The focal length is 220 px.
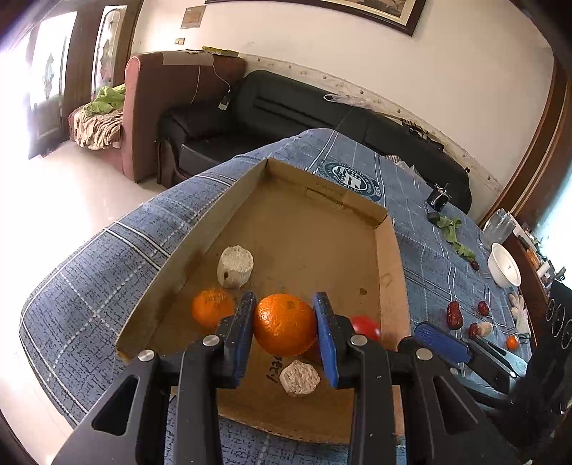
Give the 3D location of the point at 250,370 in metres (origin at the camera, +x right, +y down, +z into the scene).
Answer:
(-0.025, 0.094, 0.139)

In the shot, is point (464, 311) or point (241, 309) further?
point (464, 311)

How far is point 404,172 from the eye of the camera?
0.650 m

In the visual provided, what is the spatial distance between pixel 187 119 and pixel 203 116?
0.131 meters

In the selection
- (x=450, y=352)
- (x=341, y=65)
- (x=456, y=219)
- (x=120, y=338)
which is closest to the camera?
(x=120, y=338)

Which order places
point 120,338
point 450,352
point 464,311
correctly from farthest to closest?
point 464,311 > point 450,352 > point 120,338

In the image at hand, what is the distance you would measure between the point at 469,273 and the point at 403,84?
4.730 ft

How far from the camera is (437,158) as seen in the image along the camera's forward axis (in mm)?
1101

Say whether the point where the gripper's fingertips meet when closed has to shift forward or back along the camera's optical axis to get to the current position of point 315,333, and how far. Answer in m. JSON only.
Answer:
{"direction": "back", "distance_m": 0.028}

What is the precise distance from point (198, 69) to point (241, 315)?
1.596 m

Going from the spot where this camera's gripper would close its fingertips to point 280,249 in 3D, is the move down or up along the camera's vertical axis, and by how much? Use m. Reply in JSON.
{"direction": "up", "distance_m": 0.025}

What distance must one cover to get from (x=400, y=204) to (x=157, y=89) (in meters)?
1.389

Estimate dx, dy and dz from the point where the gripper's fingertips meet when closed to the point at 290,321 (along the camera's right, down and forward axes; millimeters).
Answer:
(3, 3, -32)

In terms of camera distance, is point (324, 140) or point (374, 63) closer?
point (324, 140)

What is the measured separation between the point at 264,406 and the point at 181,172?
1.362 meters

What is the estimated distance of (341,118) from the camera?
120.9 centimetres

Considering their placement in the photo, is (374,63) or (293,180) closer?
(293,180)

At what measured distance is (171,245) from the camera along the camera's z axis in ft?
0.620

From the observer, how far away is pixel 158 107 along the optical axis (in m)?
1.013

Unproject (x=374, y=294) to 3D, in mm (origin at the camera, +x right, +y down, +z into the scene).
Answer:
(102, 61, 231)

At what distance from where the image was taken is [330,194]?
316mm

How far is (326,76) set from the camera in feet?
4.157

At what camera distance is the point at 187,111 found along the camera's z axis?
1.124m

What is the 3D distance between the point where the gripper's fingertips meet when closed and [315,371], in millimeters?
63

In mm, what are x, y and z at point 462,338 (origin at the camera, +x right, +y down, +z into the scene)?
(264, 145, 223)

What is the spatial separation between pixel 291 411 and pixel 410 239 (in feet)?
1.031

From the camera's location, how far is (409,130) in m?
1.151
